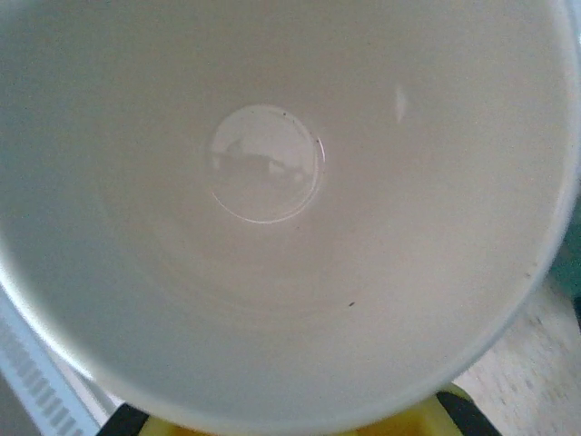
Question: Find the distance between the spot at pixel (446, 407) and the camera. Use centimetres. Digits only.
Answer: 5.8

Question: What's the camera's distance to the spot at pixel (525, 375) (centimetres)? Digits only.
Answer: 24.2

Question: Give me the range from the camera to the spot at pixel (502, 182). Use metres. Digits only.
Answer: 0.065

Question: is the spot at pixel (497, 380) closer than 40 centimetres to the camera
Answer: yep

